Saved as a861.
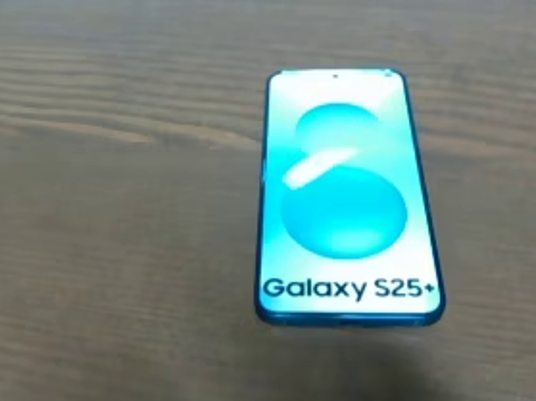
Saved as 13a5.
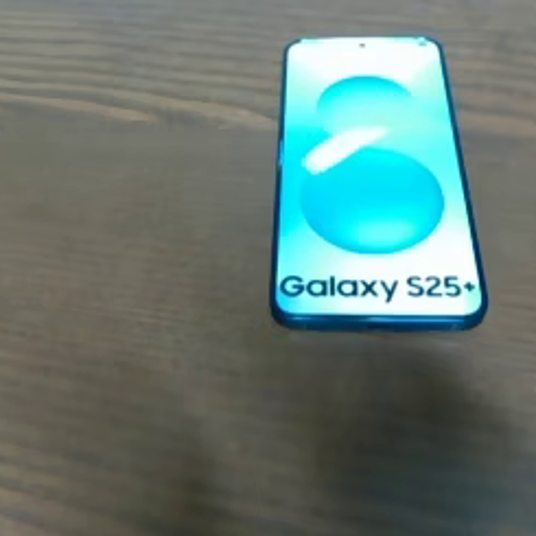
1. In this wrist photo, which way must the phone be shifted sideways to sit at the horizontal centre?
left
